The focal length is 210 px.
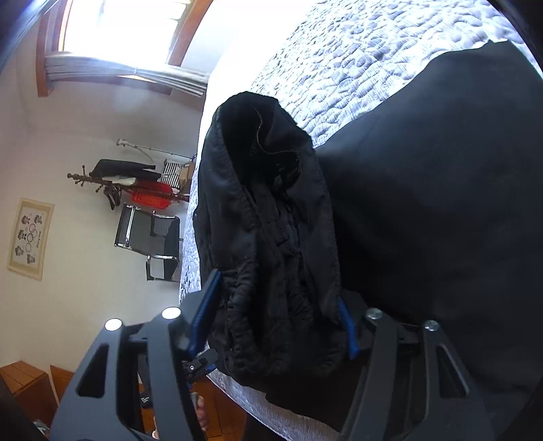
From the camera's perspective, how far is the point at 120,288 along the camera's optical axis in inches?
67.73

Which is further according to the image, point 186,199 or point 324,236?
point 186,199

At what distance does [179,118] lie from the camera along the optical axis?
6.735 ft

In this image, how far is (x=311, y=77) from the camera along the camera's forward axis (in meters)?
0.245

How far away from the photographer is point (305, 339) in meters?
0.099

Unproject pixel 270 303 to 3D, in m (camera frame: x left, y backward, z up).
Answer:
(0.001, -0.102, -0.040)

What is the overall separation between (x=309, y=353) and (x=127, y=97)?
2665mm

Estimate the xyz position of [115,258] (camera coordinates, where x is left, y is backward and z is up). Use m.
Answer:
(1.712, -1.772, -0.371)

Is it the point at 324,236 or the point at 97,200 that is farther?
the point at 97,200

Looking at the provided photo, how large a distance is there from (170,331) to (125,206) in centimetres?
190.6

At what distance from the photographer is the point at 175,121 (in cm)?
206.9

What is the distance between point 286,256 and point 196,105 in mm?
2426

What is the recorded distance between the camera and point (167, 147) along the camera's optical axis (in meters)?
2.366

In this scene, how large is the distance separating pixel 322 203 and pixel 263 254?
40 mm

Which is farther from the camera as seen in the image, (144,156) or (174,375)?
(144,156)

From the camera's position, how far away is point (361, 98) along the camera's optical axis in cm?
16.4

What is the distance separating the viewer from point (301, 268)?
0.367ft

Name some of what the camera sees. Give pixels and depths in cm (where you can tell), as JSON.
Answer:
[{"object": "coat rack", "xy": [111, 186], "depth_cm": 166.7}, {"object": "wall poster", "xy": [30, 237]}, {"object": "black chair", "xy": [149, 237]}, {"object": "bright window", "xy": [129, 30]}, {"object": "pants", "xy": [271, 244], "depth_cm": 10.9}, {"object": "mattress", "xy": [356, 68], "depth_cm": 17.1}]
